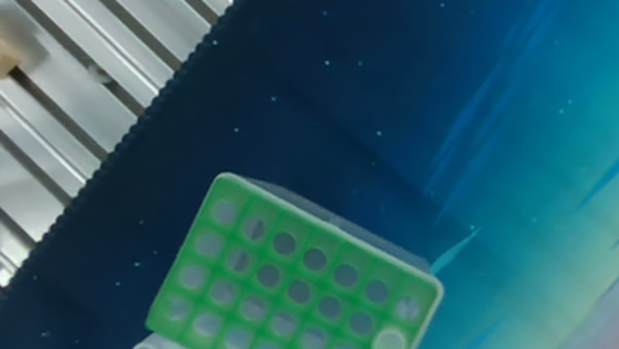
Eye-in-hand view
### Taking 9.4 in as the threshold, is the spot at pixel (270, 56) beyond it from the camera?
Yes.

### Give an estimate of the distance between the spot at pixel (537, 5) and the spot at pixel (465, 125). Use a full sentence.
A straight line from the spot at pixel (537, 5) to the spot at pixel (465, 125) would be 3.6 in long.

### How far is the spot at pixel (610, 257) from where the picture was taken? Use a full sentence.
Measured from the camera, the spot at pixel (610, 257) is 17.5 in away.

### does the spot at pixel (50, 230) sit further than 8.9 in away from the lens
Yes.

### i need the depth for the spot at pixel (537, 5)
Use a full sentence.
The spot at pixel (537, 5) appears at a camera distance of 18.0 in.

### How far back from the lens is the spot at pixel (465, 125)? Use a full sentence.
The distance from the camera to the spot at pixel (465, 125) is 18.2 in.

